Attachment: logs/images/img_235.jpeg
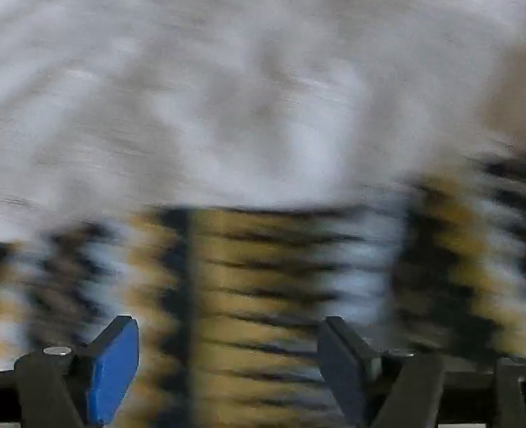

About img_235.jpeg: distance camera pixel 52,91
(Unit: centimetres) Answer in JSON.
{"result_cm": 28.4}
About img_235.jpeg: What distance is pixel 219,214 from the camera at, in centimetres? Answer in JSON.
{"result_cm": 21.8}
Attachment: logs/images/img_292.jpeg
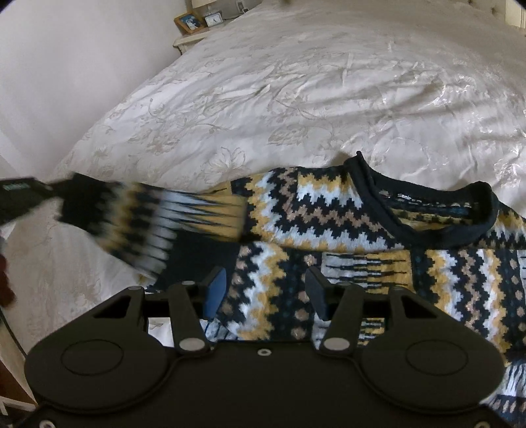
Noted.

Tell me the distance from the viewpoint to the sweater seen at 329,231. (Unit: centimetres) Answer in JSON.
{"result_cm": 23.1}
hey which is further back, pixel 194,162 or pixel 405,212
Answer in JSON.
{"result": "pixel 194,162"}
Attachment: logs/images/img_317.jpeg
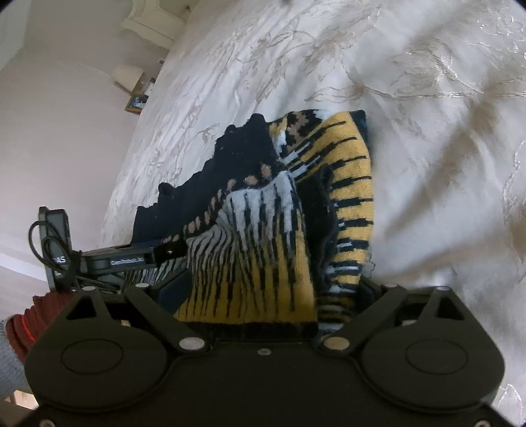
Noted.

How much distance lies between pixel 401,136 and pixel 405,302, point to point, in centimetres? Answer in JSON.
{"result_cm": 8.0}
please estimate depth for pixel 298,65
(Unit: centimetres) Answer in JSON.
{"result_cm": 18.5}
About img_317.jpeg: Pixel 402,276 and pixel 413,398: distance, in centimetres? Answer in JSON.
{"result_cm": 7.0}
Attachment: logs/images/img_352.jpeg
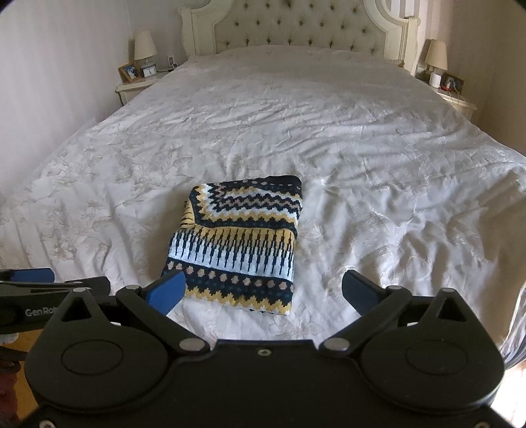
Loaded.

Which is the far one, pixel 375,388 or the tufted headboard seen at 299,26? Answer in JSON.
{"result": "tufted headboard seen at 299,26"}
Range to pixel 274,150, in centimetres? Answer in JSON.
{"result_cm": 61.0}
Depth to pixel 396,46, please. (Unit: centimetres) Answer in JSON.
{"result_cm": 115.5}
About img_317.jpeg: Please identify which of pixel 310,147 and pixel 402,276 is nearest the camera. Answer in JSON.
{"result": "pixel 402,276"}
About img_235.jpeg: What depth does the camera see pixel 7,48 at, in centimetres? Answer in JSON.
{"result_cm": 33.0}
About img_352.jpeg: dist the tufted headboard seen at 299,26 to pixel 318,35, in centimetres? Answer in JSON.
{"result_cm": 14.4}
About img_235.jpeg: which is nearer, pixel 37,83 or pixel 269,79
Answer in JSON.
{"result": "pixel 269,79"}
